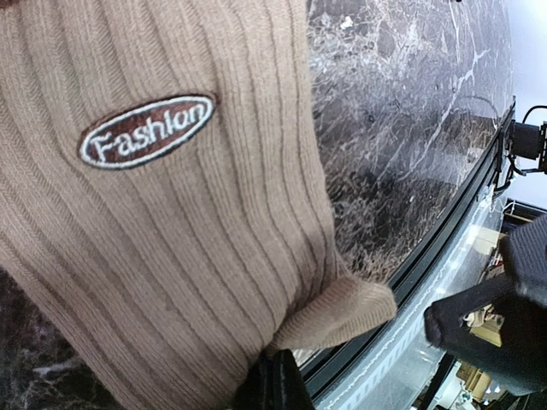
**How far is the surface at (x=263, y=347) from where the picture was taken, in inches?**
3.3

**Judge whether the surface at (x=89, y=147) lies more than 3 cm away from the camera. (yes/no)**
Yes

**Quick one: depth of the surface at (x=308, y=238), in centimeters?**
9.1

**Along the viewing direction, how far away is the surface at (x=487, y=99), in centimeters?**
25.9

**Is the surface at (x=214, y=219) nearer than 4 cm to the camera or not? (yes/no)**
No

